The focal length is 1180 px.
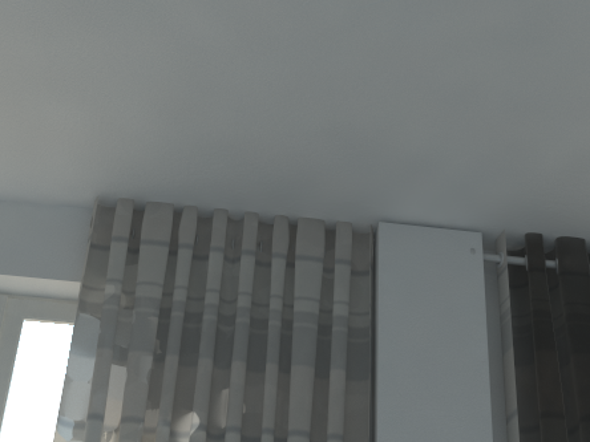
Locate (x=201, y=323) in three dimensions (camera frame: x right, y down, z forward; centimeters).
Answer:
(-31, 34, 395)

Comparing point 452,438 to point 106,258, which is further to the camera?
point 106,258

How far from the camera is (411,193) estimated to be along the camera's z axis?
407cm

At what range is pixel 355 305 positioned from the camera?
407 centimetres

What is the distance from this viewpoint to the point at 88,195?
4.18 meters

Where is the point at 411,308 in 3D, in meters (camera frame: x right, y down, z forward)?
(0.39, 0.30, 3.97)

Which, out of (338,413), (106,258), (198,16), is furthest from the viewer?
(106,258)

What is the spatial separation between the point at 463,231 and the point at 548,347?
54cm

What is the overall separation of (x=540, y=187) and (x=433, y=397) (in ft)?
2.71

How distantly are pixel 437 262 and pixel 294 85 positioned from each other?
858mm

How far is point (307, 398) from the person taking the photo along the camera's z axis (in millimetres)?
3750

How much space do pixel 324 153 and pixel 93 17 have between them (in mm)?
875

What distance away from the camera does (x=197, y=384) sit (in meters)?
3.75

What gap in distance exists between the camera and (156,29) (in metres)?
3.54

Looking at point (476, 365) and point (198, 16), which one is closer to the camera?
point (198, 16)

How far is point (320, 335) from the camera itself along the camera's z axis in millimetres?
3984

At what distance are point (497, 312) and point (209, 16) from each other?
149 cm

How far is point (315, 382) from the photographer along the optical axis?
386 centimetres

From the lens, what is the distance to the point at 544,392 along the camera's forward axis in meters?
3.81

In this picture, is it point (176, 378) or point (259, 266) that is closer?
point (176, 378)

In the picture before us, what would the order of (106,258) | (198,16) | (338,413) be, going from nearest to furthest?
(198,16), (338,413), (106,258)

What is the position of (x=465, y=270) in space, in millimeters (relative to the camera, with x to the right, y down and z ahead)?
(598, 172, 4094)

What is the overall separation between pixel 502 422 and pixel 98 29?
180 centimetres
